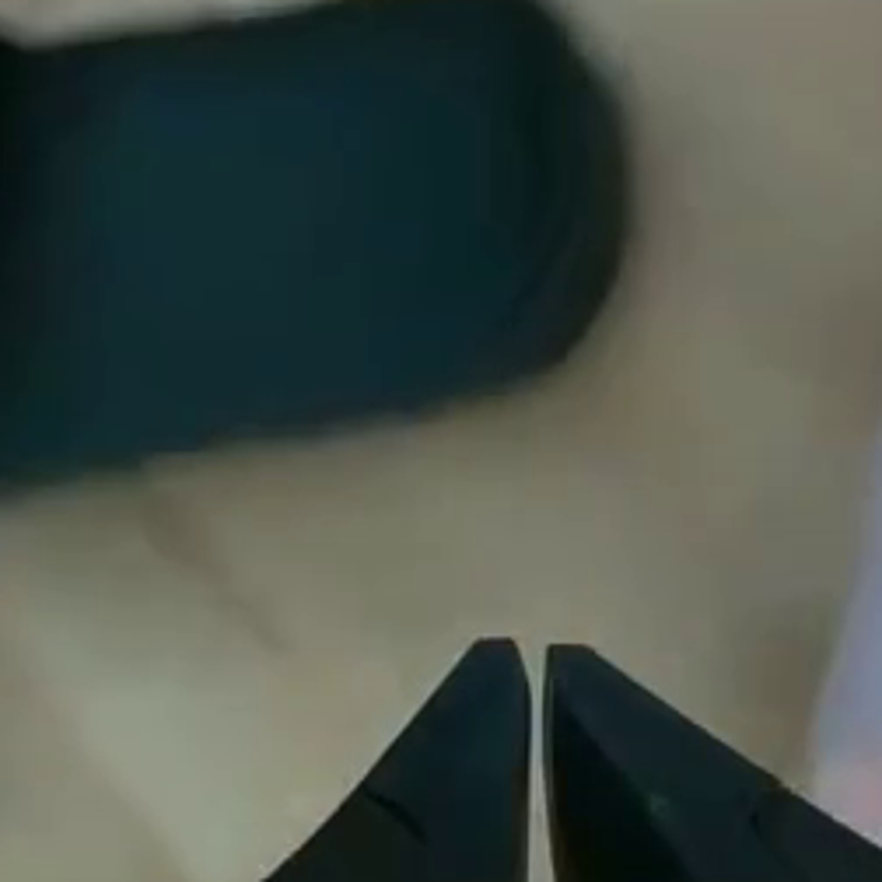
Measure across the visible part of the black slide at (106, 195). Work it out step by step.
Physical span: about 8.4 cm
Edges: (97, 41), (122, 464)
Span in the image = sqrt((122 - 97)^2 + (464 - 41)^2) = 424 px
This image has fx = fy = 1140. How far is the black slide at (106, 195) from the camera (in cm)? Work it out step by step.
Depth = focal length * physical span / span in the image = 1140 * 8.4 / 424 = 22.6 cm
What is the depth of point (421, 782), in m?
0.076
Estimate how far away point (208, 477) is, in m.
0.229
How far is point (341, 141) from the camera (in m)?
0.197
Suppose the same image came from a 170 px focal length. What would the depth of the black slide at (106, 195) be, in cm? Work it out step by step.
Depth = focal length * physical span / span in the image = 170 * 8.4 / 424 = 3.4 cm
